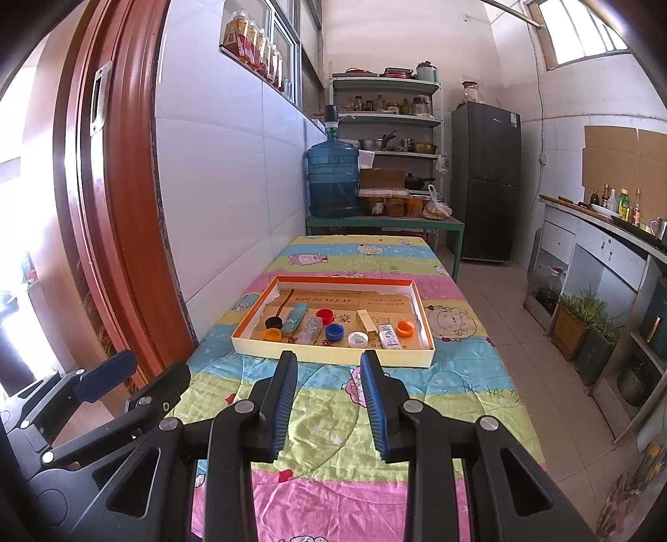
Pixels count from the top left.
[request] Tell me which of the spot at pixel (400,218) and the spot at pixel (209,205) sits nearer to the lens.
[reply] the spot at pixel (209,205)
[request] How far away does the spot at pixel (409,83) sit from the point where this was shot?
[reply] around 163.8 cm
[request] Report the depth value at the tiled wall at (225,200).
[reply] around 48.0 cm
